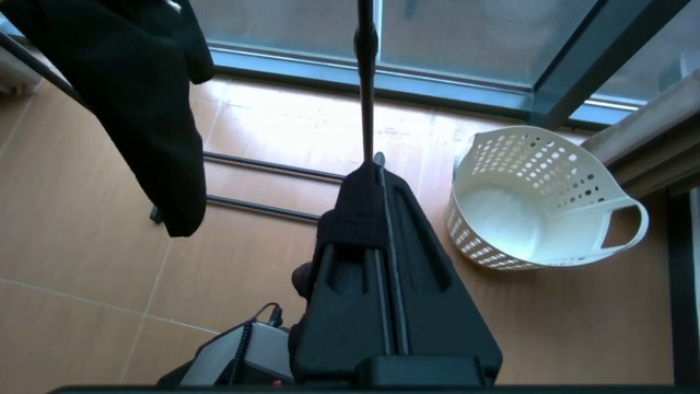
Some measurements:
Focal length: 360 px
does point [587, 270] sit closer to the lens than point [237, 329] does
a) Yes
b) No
b

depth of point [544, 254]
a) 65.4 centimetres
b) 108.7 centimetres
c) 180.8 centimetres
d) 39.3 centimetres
b

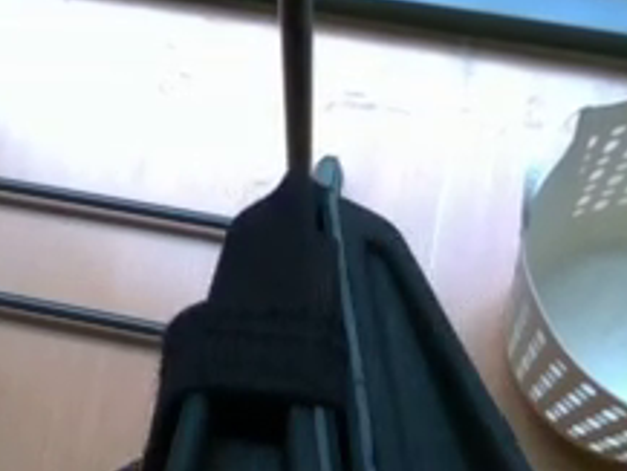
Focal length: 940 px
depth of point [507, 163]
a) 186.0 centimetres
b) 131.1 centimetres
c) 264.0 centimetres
b

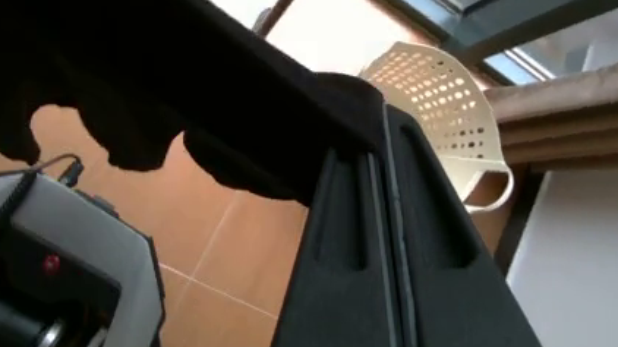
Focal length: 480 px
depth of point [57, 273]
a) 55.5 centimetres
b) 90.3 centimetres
b

